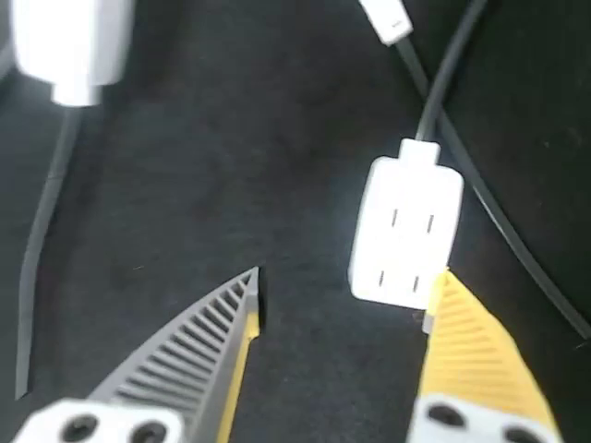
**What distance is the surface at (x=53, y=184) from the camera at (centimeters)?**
17 centimeters

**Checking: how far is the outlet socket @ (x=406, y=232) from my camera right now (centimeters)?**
14 centimeters

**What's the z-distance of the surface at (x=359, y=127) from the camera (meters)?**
0.15 meters

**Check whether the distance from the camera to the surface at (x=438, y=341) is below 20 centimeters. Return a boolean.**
true

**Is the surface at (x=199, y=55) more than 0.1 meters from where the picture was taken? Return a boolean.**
true

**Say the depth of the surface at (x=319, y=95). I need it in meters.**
0.15 meters

